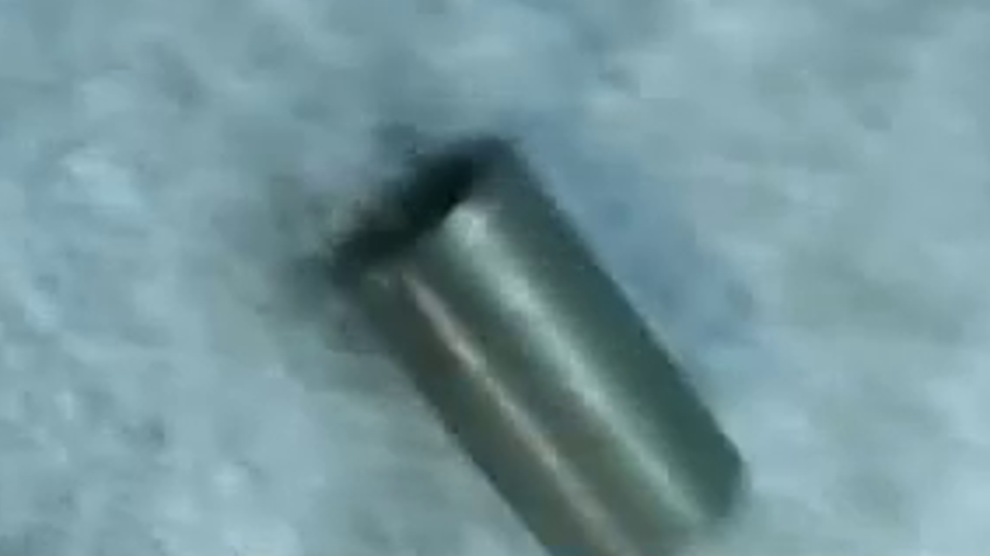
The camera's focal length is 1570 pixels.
The span of the sleeve from edge to edge is 18 mm.
Judging from the image, the sleeve is about 38 mm long.
Seen from the camera, the sleeve lies at a depth of 121 mm.
